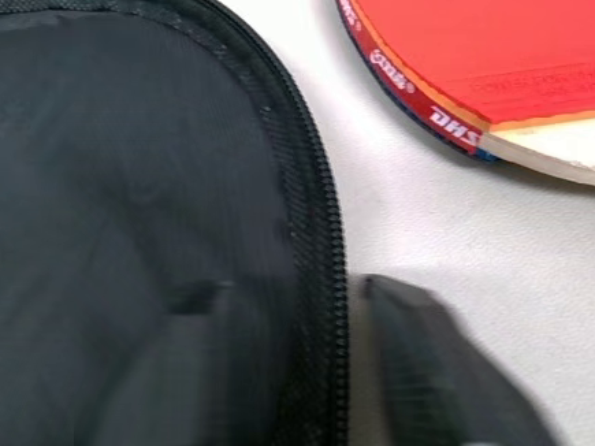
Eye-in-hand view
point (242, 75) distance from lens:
12.2 centimeters
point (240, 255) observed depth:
10.1 centimeters
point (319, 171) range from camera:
10.3 centimeters
